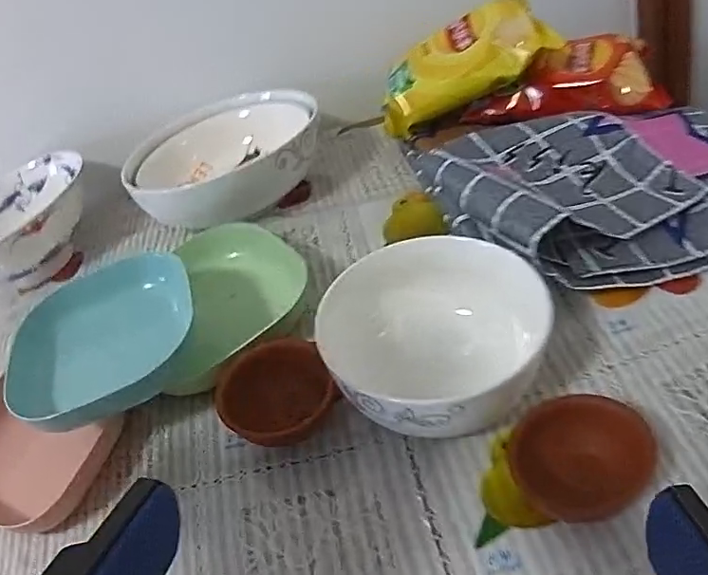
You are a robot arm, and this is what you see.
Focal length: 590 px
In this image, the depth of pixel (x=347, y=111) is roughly 26.1 inches.
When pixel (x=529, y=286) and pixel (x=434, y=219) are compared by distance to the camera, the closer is pixel (x=529, y=286).
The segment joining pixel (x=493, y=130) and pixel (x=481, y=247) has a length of 7.0 inches.
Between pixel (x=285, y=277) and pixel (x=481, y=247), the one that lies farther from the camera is pixel (x=285, y=277).
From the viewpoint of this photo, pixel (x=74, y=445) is 13.8 inches away.
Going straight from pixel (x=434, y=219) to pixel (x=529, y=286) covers 6.5 inches.
